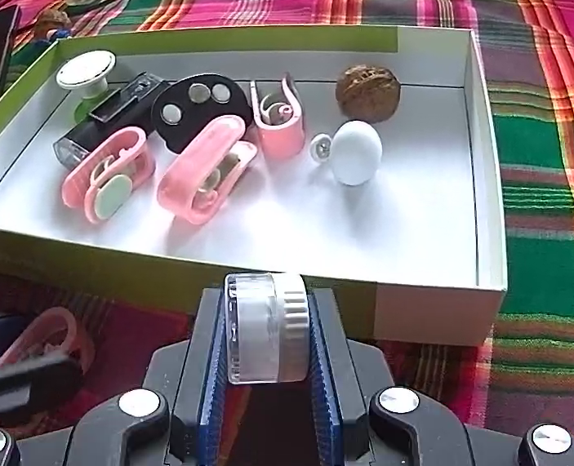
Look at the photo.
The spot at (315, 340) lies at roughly 10.2cm from the camera.
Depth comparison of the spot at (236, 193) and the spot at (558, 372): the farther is the spot at (236, 193).
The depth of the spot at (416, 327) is 15.2cm.
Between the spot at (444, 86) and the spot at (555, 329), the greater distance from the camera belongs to the spot at (444, 86).
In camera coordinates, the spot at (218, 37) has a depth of 24.9cm.
